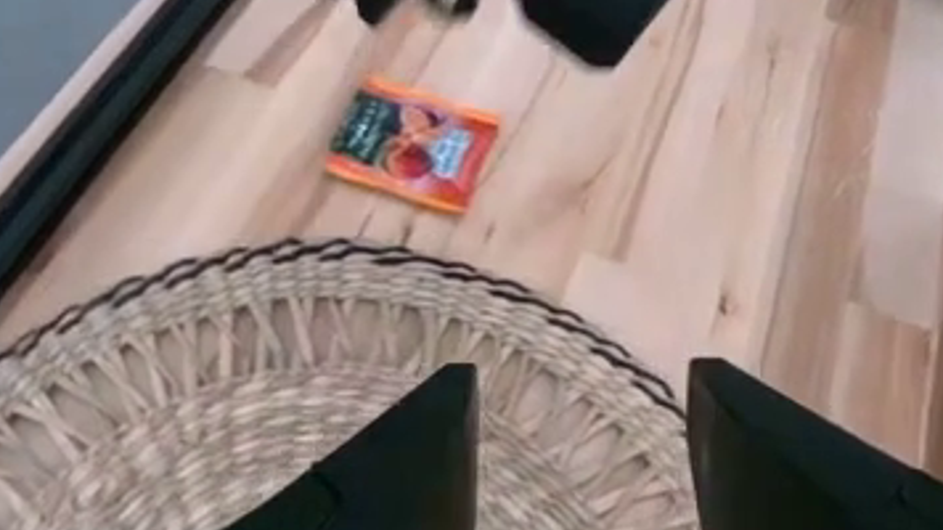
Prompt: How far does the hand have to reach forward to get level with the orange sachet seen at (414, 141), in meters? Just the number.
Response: 0.333

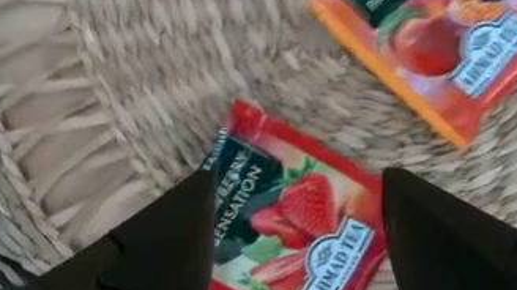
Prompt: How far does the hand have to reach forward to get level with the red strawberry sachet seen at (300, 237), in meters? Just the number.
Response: 0.052

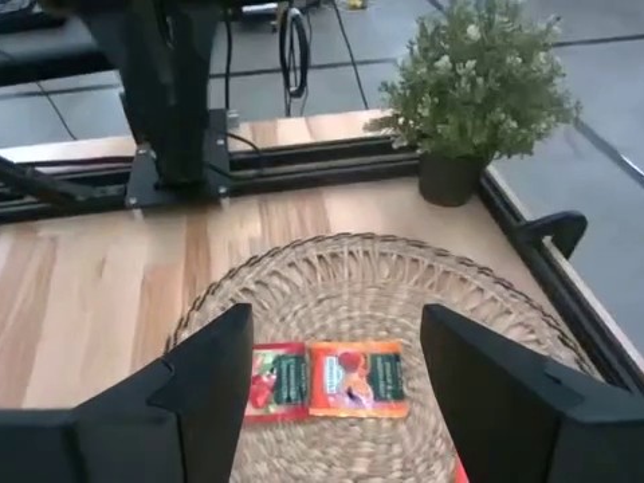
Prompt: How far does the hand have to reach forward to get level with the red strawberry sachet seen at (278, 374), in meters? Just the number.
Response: 0.209

